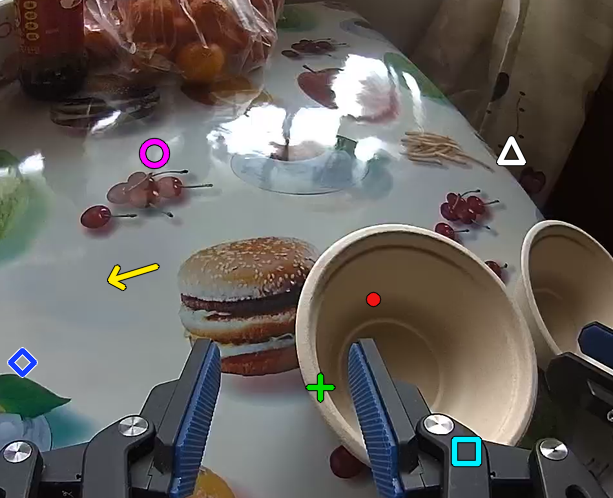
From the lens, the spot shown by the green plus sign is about 146 mm away.
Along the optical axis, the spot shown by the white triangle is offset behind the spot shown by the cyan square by 431 mm.
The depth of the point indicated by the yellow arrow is 197 mm.
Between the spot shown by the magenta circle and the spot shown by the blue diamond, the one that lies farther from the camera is the spot shown by the magenta circle.
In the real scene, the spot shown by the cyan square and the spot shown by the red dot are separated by 147 mm, point to point.
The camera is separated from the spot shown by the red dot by 215 mm.
